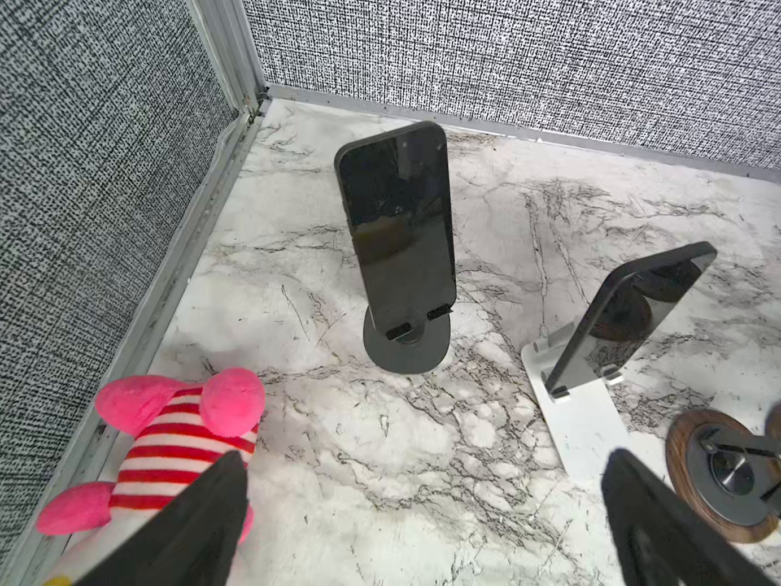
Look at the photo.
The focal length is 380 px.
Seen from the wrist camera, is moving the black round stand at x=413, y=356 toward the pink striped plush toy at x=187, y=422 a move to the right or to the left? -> left
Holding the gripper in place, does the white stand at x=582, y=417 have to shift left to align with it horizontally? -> yes
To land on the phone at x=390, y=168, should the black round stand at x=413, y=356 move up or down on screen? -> up
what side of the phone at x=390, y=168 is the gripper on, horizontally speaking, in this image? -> right
